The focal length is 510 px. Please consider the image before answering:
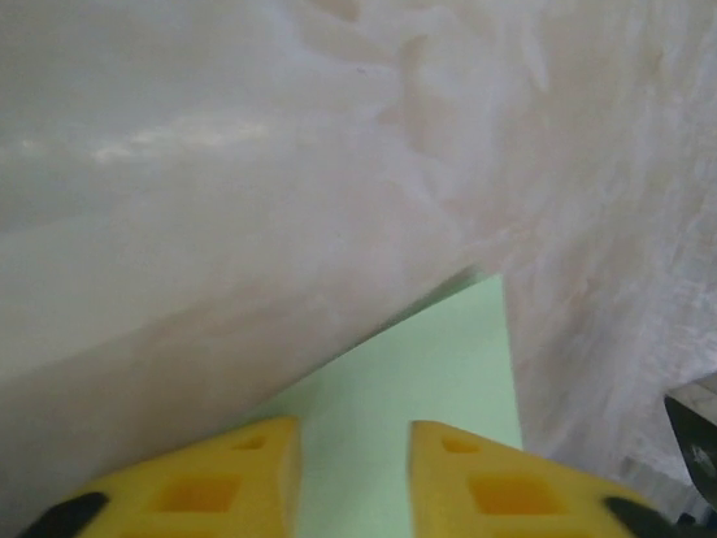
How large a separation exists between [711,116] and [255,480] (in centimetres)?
27.6

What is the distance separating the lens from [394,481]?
0.126m

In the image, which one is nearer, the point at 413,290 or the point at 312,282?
the point at 312,282

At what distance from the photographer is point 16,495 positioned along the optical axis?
0.214 ft

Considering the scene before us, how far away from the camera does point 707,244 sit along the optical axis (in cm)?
30.0

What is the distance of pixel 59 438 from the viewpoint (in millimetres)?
67

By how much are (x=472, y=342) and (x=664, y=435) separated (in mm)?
275

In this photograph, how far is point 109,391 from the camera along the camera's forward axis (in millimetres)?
71

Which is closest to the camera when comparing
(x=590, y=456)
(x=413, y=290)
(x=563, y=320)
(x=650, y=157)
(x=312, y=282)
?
(x=312, y=282)

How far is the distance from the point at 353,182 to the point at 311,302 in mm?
23

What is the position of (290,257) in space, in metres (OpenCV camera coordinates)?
(-0.012, -0.002, 0.088)

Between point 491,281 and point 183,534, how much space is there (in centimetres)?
9.9

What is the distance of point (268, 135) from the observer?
3.10 inches

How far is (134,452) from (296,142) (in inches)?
2.12

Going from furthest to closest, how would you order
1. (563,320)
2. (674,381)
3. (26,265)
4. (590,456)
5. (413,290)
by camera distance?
(674,381) → (590,456) → (563,320) → (413,290) → (26,265)

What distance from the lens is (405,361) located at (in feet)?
0.386

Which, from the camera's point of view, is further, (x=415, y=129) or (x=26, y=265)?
(x=415, y=129)

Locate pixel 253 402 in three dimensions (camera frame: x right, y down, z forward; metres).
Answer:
(-0.018, 0.023, 0.089)

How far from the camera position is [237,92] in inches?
2.90

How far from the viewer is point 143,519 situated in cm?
5.9

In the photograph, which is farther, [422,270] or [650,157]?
[650,157]

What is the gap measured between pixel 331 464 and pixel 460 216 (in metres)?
0.062

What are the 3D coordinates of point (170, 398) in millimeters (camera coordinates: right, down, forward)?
(-29, 20, 78)
